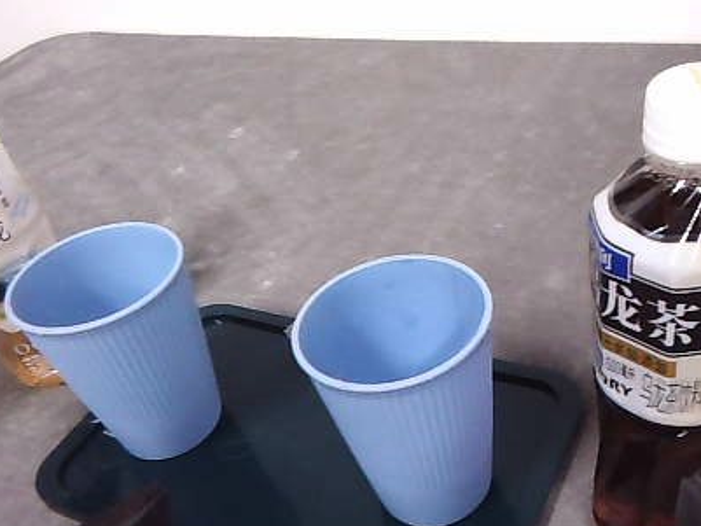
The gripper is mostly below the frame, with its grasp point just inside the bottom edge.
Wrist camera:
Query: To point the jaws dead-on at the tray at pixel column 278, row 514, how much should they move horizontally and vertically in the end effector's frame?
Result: The in-plane displacement from the gripper axis to the tray at pixel column 278, row 514 amounts to 70mm to the left and 155mm down.
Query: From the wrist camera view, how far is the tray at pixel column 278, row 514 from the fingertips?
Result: The fingertips are 277mm from the tray at pixel column 278, row 514.
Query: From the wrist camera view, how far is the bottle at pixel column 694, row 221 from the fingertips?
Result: The fingertips are 139mm from the bottle at pixel column 694, row 221.
